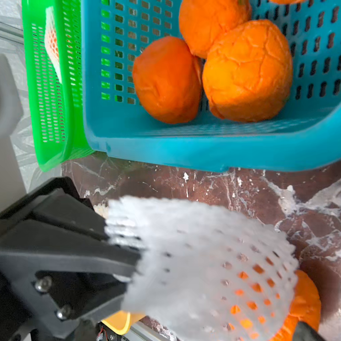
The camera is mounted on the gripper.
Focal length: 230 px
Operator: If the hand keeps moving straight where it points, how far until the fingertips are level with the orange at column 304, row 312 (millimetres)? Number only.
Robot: 44
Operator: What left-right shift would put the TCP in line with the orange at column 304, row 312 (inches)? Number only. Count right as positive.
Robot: 3.0
